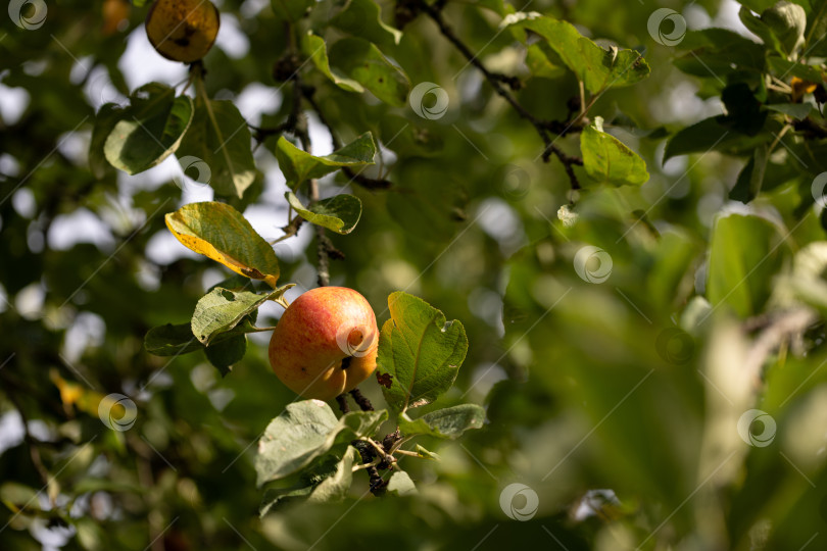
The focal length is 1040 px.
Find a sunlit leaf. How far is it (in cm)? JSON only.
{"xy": [307, 437], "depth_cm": 48.2}
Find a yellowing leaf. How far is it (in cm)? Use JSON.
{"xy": [225, 239], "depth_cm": 55.2}
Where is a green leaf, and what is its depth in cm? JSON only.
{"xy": [585, 53], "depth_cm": 63.9}
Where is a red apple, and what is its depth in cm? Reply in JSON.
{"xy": [325, 343], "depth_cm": 53.8}
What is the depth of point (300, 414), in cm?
49.0
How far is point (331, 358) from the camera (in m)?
0.547
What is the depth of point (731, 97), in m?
0.645
